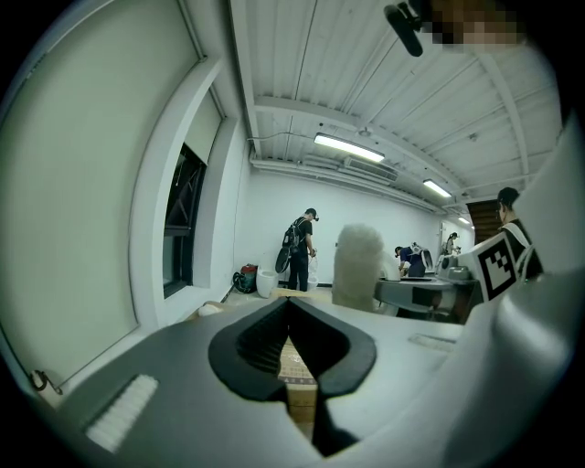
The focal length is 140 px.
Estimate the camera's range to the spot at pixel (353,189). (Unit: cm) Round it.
328 cm
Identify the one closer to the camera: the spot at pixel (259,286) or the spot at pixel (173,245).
the spot at pixel (173,245)
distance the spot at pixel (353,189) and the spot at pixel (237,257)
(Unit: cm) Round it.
319 cm
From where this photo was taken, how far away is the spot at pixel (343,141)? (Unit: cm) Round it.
174 cm
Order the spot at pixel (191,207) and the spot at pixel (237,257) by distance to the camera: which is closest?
the spot at pixel (191,207)
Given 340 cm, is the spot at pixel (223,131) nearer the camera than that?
yes
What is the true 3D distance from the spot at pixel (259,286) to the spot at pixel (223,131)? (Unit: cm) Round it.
250 cm
